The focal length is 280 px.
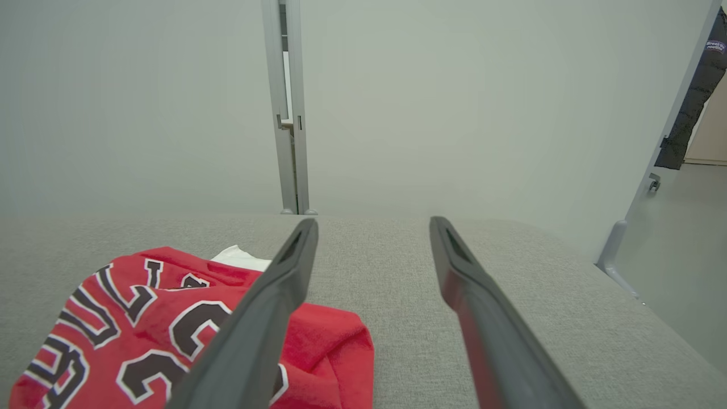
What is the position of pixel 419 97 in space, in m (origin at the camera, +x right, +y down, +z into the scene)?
(0.145, -0.265, 0.695)

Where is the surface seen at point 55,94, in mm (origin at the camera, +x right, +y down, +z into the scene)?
(-796, -288, 686)

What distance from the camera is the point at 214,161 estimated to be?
76.3 cm

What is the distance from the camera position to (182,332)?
174 mm

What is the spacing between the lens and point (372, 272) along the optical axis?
1.142 ft

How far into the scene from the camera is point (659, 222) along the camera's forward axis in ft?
5.421

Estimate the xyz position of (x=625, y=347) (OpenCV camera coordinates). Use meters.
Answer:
(0.265, 0.143, 0.266)

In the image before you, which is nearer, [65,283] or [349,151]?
[65,283]

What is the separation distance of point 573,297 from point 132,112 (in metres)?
0.994

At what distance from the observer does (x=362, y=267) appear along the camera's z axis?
0.356 m

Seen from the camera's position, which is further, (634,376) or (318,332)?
(634,376)

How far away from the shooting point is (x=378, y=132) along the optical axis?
0.730 meters

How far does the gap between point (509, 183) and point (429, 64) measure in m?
0.395

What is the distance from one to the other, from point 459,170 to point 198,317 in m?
0.721

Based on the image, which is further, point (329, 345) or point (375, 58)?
point (375, 58)

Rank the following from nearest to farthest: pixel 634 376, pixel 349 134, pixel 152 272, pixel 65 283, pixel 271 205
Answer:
1. pixel 152 272
2. pixel 634 376
3. pixel 65 283
4. pixel 349 134
5. pixel 271 205

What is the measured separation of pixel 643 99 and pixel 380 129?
2.273ft

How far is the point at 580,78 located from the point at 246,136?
862mm

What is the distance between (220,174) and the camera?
776mm

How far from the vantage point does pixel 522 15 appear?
2.044 ft

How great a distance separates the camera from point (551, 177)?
78.0 cm

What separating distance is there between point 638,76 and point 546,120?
0.250 m

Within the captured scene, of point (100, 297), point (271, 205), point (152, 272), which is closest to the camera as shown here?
point (100, 297)
